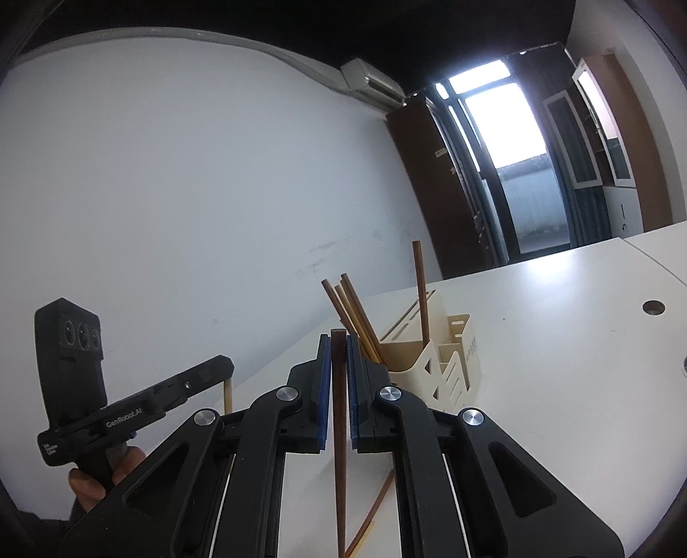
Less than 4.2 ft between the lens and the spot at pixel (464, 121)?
no
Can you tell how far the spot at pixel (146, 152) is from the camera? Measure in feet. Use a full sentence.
Judging by eye, the spot at pixel (146, 152) is 2.0 ft from the camera.
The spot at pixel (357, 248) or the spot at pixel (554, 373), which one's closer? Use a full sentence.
Of the spot at pixel (554, 373) and the spot at pixel (357, 248), the lower depth value goes to the spot at pixel (554, 373).
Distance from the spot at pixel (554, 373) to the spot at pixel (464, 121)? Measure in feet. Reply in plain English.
Straight-line distance, the spot at pixel (464, 121) to the spot at pixel (554, 373): 10.4 ft.
